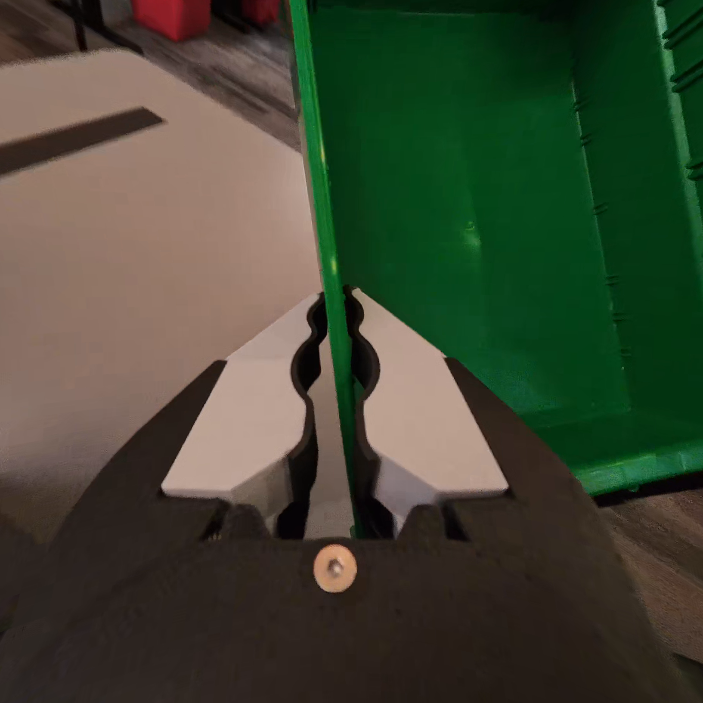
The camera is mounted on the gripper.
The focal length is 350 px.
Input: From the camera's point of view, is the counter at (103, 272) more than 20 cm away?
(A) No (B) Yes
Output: (B)
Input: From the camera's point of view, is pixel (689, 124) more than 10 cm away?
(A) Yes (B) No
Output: (A)
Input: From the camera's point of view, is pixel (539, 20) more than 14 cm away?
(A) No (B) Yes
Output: (B)
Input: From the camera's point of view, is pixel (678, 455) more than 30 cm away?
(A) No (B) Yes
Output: (A)
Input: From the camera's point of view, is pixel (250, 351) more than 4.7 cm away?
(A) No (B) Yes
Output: (B)
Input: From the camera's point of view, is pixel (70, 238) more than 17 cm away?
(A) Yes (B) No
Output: (A)
